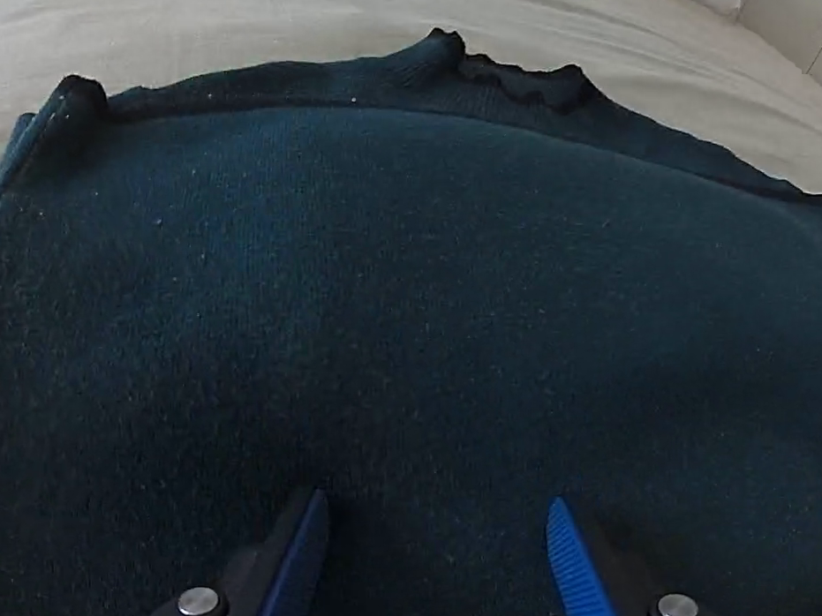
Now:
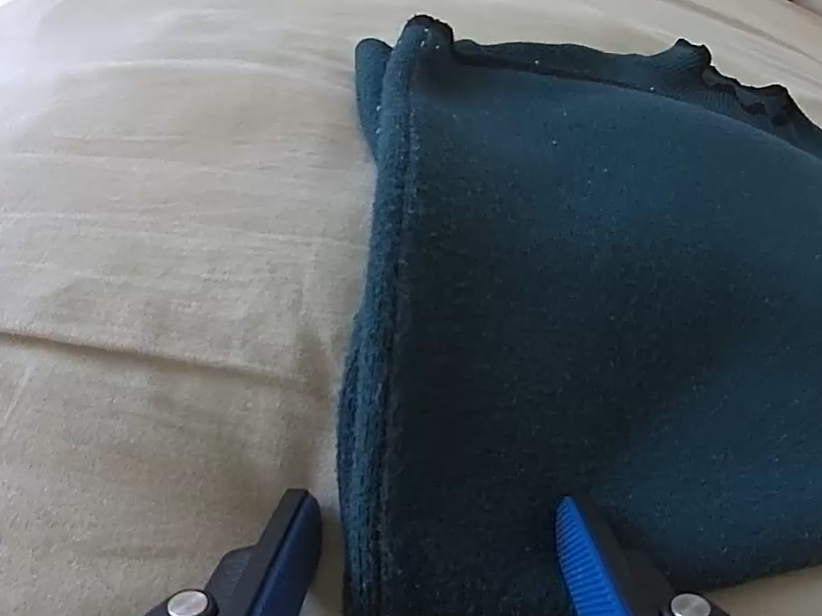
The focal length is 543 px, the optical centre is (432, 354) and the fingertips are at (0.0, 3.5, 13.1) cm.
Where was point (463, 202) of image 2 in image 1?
out of view
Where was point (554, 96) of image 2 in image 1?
[202, 144]
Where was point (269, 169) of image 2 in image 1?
out of view
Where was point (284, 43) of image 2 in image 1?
out of view
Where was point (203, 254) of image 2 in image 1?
out of view
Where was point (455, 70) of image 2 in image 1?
[92, 137]
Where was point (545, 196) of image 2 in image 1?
[96, 313]
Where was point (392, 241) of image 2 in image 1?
out of view
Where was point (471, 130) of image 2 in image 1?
[52, 228]
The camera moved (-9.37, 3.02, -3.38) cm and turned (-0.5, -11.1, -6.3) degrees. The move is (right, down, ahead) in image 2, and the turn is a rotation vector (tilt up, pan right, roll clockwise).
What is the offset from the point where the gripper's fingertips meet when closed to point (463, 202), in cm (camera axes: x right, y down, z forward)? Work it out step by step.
In image 1: out of view, so can't triangulate
Depth by eye: about 15.2 cm
Right of the camera = (x - centre x) * depth / focal length = (463 - 432) * 15.2 / 543 = 0.9 cm
Down from the camera = (y - centre y) * depth / focal length = (202 - 354) * 15.2 / 543 = -4.3 cm
From the fingertips = (right, down, depth) - fingertips = (0.9, -4.3, 15.2) - (0.0, 3.5, 13.1) = (0.9, -7.8, 2.1) cm
Would the fingertips close on that exact spot? no
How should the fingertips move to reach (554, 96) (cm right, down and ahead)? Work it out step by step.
In image 1: (202, 144)
Lens distortion: too large to triangulate
Depth by eye: about 21.4 cm
Right of the camera: about 5.3 cm
Down from the camera: about -11.3 cm
From the fingertips = (right, down, depth) - fingertips = (5.3, -11.3, 21.4) - (0.0, 3.5, 13.1) = (5.3, -14.8, 8.3) cm
Would the fingertips close on that exact spot? no
